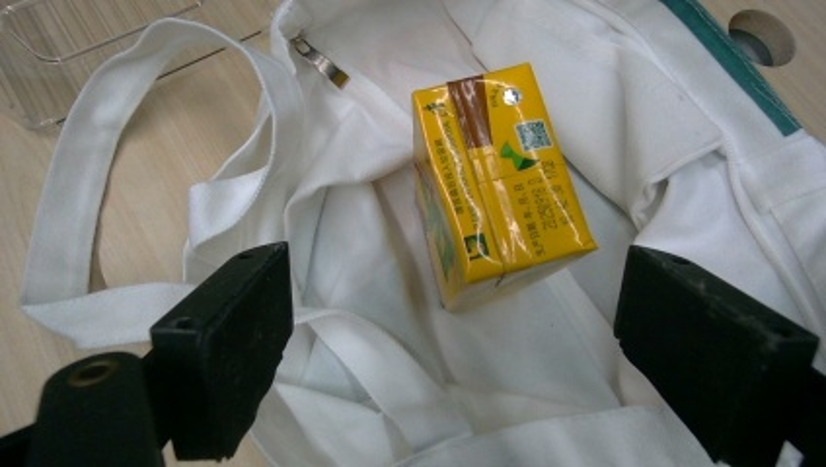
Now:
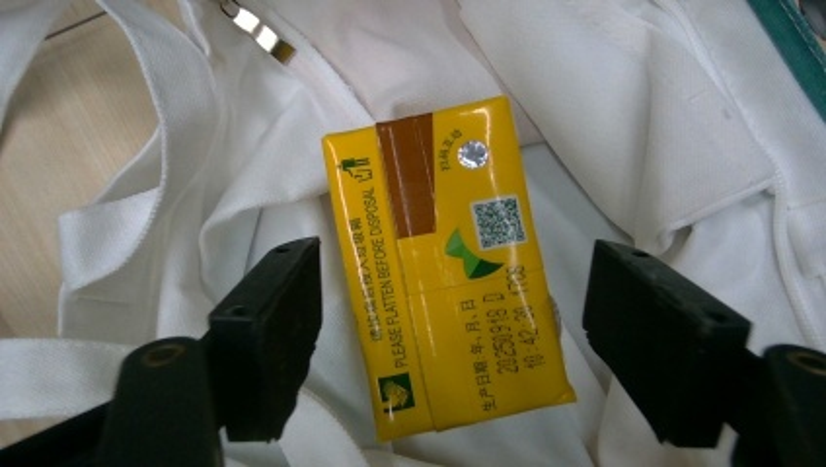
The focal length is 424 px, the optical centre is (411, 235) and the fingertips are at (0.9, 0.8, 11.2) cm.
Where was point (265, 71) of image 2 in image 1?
[326, 94]
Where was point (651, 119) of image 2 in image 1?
[626, 110]
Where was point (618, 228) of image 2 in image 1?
[613, 205]
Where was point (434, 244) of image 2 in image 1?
[493, 151]
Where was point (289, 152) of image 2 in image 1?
[351, 148]
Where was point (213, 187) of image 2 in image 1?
[294, 175]
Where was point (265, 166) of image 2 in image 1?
[335, 156]
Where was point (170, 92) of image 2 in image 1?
[276, 95]
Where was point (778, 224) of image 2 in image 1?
[733, 176]
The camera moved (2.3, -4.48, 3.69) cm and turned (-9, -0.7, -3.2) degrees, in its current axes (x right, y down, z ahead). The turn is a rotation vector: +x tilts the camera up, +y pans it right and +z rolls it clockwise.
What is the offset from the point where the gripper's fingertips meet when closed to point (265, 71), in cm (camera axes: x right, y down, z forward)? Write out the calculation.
In image 1: (326, 94)
Lens distortion: small
Corrected for the turn = (326, 94) rotated by (9, 0.7, 3.2) degrees = (336, 11)
Parallax in x = 336 - 265 = 71 px
Pixels from centre = 336 - 411 = -75 px
Depth = (focal length * move right - pixels from centre * move ahead) / parallax = (424 * 2.3 - (-75) * 3.69) / 71 = (975.2 - (-276.75)) / 71 = 1251.95 / 71 = 17.6 cm
Right of the camera = (x - centre x) * depth / focal length = (265 - 411) * 17.6 / 424 = -6.1 cm
Down from the camera = (y - centre y) * depth / focal length = (71 - 235) * 17.6 / 424 = -6.8 cm
From the fingertips = (right, down, depth) - fingertips = (-6.1, -6.8, 17.6) - (0.9, 0.8, 11.2) = (-7.0, -7.6, 6.4) cm
Between the fingers? no
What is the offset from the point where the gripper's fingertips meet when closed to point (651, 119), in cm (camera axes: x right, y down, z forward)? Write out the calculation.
In image 1: (626, 110)
Lens distortion: small
Corrected for the turn = (626, 110) rotated by (9, 0.7, 3.2) degrees = (655, 46)
Parallax in y = 46 - 119 = -73 px
Pixels from centre = 46 - 235 = -189 px
Depth = (focal length * move down - pixels from centre * move ahead) / parallax = (424 * (-4.48) - (-189) * 3.69) / (-73) = (-1899.52 - (-697.41)) / (-73) = -1202.11 / (-73) = 16.5 cm
Right of the camera = (x - centre x) * depth / focal length = (651 - 411) * 16.5 / 424 = 9.3 cm
Down from the camera = (y - centre y) * depth / focal length = (119 - 235) * 16.5 / 424 = -4.5 cm
From the fingertips = (right, down, depth) - fingertips = (9.3, -4.5, 16.5) - (0.9, 0.8, 11.2) = (8.4, -5.3, 5.3) cm
Between the fingers? no
